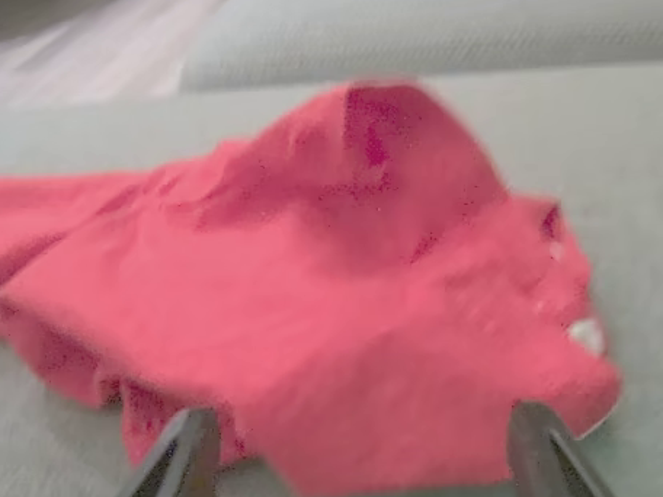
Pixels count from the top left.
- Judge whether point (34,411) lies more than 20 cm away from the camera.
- Yep.
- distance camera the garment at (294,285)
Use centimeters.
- Around 20.4 cm.
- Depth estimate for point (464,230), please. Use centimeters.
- Around 22.4 cm.
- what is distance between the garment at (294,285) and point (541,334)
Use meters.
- Around 0.070 m.
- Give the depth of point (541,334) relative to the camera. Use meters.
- Around 0.194 m.
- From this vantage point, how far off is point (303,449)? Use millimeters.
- Around 171 mm.
